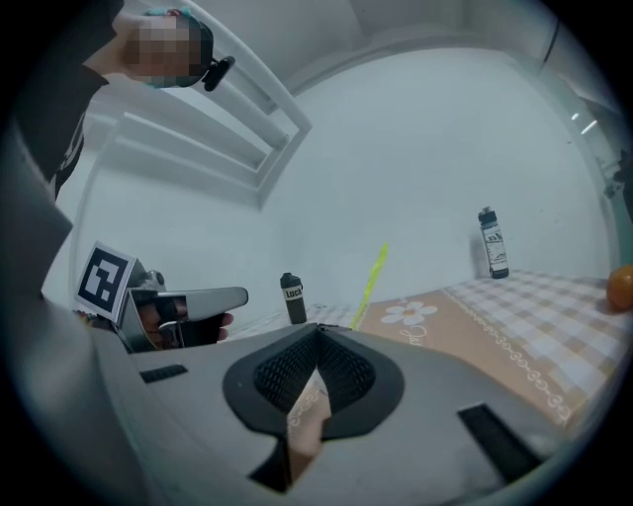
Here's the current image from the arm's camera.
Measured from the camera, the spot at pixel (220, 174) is 0.777 m away.
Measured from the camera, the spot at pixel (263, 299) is 0.846 m away.
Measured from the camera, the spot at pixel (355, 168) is 0.697 m away.
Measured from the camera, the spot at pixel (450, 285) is 0.494 m away.
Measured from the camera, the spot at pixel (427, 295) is 0.501 m away.
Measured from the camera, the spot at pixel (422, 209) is 0.556 m away.
